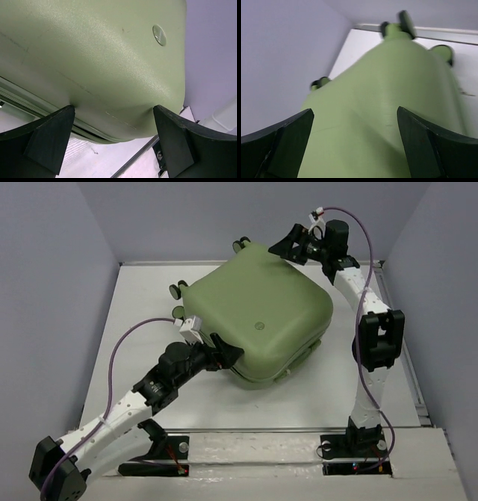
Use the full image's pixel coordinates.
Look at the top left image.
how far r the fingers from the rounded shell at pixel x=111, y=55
The gap is 5.3cm.
